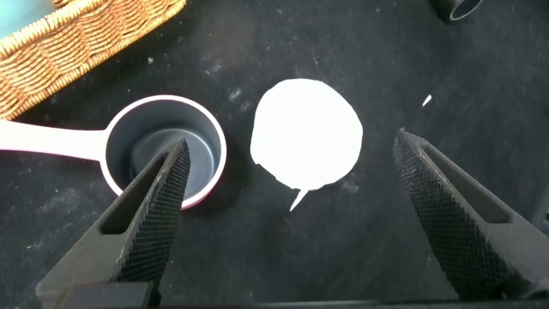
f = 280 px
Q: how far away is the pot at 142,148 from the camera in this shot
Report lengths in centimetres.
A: 24.8 centimetres
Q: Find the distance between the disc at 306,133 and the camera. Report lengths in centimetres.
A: 25.2 centimetres
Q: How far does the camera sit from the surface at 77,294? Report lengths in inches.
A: 2.1 inches
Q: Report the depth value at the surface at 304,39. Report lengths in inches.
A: 12.8 inches
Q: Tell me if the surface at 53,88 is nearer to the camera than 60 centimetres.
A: yes
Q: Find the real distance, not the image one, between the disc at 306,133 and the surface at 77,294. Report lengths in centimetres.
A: 21.6 centimetres
